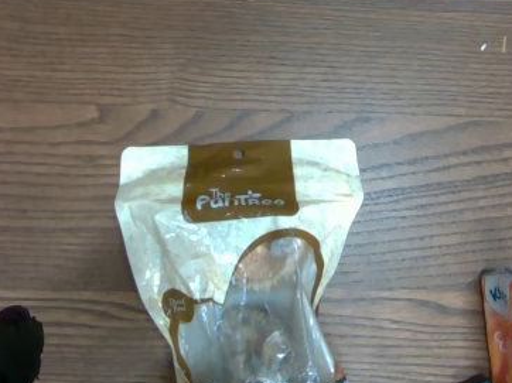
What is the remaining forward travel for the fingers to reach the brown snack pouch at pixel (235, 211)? Roughly 165 millimeters.
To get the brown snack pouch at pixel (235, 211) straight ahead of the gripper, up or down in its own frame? Down.
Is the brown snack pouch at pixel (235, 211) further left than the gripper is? Yes
